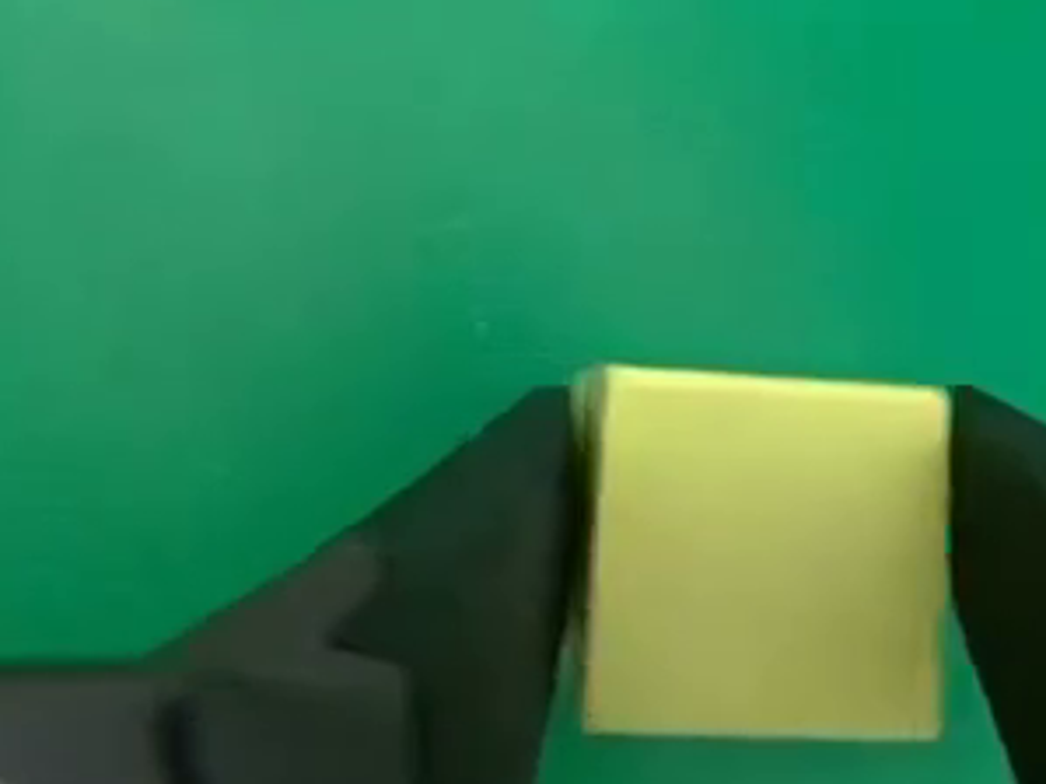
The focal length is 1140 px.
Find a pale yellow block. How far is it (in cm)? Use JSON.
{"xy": [771, 477], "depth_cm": 9.5}
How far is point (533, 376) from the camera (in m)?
0.122
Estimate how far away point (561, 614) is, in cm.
9.3
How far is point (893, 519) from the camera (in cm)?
9.6
